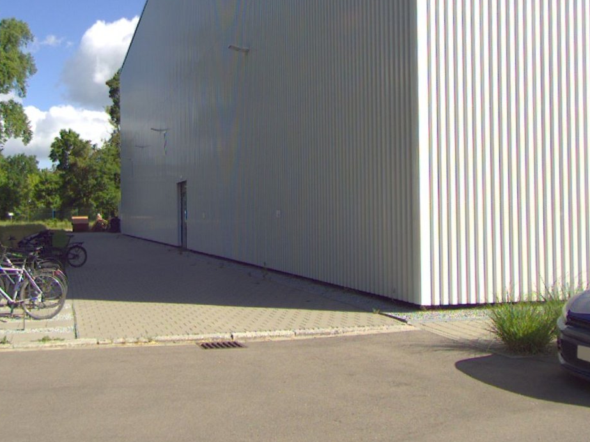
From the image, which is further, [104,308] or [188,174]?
[188,174]

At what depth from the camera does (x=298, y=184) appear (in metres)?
14.1

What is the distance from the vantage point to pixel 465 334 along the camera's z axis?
8.06m

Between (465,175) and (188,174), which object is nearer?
(465,175)

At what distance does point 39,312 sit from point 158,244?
19.0m

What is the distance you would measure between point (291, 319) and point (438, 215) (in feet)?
9.30

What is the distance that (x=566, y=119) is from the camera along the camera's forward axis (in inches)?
425

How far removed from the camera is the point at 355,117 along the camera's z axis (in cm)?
1152

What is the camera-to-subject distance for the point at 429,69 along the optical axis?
9.90 metres

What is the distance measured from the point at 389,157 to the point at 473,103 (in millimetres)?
1435

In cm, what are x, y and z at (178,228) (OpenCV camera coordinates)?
(-538, 37, 2866)

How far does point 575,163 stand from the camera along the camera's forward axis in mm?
10860

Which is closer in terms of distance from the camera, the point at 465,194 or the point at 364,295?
the point at 465,194

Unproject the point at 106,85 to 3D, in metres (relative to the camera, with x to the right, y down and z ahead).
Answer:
(-22.41, -15.58, 72.33)

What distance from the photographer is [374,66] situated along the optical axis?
10.8 m

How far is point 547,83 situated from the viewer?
10652 millimetres

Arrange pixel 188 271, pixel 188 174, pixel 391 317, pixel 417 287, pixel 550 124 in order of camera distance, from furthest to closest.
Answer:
pixel 188 174 > pixel 188 271 > pixel 550 124 > pixel 417 287 > pixel 391 317

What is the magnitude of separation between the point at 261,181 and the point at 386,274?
6.52m

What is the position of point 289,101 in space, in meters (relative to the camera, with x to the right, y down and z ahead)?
(-0.16, -2.61, 14.50)

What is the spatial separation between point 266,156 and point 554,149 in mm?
7181

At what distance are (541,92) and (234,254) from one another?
10.4 metres

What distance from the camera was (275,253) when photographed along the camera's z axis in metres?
15.6

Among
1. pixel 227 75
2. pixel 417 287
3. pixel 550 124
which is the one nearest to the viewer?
pixel 417 287
